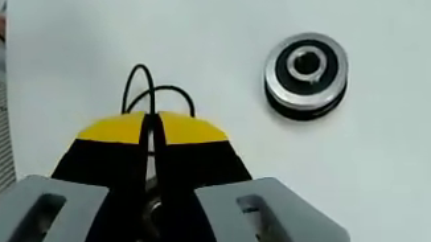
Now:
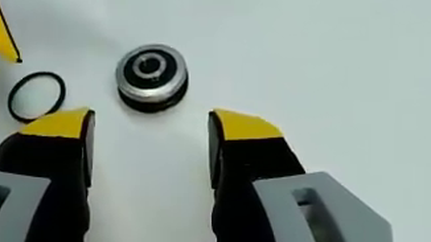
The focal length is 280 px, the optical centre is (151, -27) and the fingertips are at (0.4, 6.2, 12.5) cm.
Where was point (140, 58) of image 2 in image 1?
[295, 53]
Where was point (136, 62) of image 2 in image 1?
[291, 58]
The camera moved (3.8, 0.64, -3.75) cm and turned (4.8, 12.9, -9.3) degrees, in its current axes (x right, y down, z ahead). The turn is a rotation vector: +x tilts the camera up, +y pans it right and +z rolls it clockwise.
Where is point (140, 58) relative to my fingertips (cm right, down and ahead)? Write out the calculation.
Same point in image 1: (295, 53)
Lens distortion: too large to triangulate
Estimated depth ≈ 16.3 cm
Right of the camera ≈ -0.6 cm
Down from the camera ≈ 5.1 cm
From the fingertips = (right, down, depth) − fingertips = (-0.6, 5.1, 16.3) − (0.4, 6.2, 12.5) = (-1.0, -1.1, 3.8) cm
Between the fingers? no
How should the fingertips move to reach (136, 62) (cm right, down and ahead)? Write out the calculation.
Same point in image 1: (291, 58)
Lens distortion: too large to triangulate
Estimated depth ≈ 16.1 cm
Right of the camera ≈ -0.9 cm
Down from the camera ≈ 5.3 cm
From the fingertips = (right, down, depth) − fingertips = (-0.9, 5.3, 16.1) − (0.4, 6.2, 12.5) = (-1.3, -0.9, 3.6) cm
Between the fingers? no
